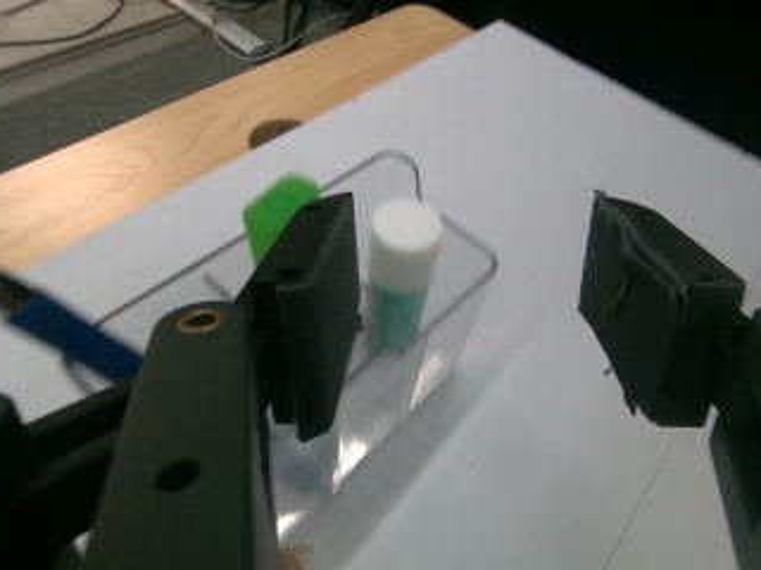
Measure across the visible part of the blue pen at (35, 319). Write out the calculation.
Real size ≈ 1.0 cm
Edge pixels: (27, 334), (50, 295)
Size in the image = √((50 − 27)² + (334 − 295)²) = 45 px
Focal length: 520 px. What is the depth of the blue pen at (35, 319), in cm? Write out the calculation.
Distance = focal length × real size / size in the image = 520 × 1.0 / 45 = 11.6 cm
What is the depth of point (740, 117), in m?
0.975
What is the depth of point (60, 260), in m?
0.266
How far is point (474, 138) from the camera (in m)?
0.376
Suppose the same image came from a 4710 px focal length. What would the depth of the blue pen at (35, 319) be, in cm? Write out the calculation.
Distance = focal length × real size / size in the image = 4710 × 1.0 / 45 = 104.7 cm
